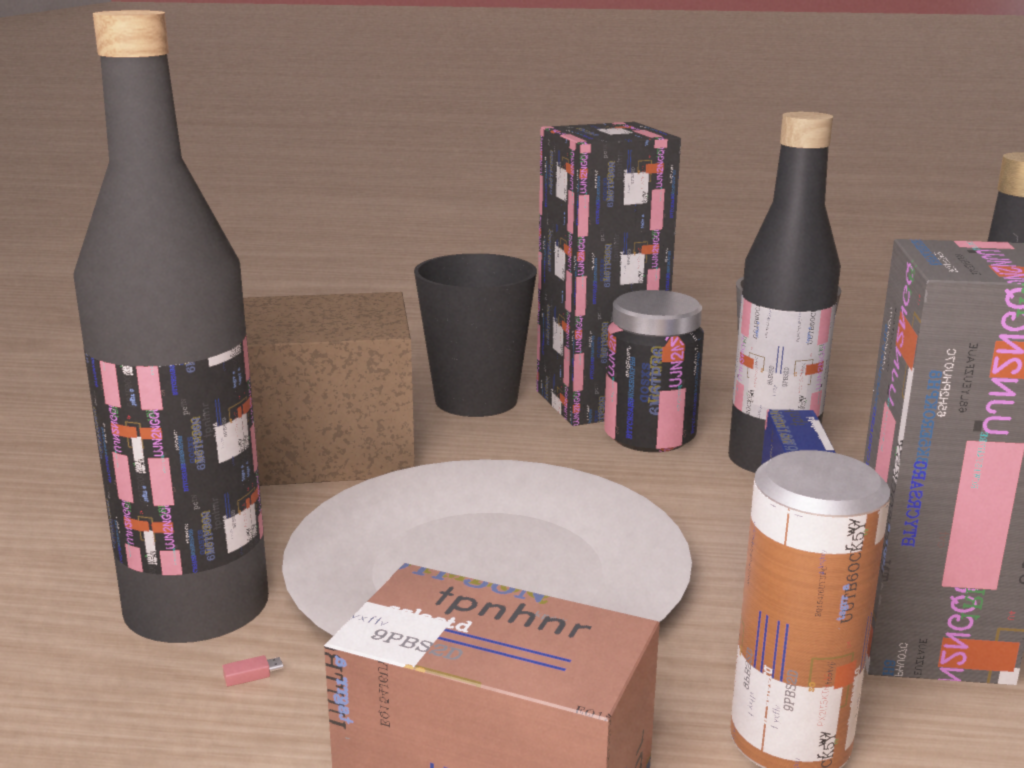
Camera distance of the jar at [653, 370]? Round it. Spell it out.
seventy-six centimetres
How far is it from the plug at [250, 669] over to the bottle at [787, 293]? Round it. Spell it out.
thirty-nine centimetres
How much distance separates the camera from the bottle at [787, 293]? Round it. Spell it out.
seventy centimetres
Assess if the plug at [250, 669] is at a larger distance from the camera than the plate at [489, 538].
no
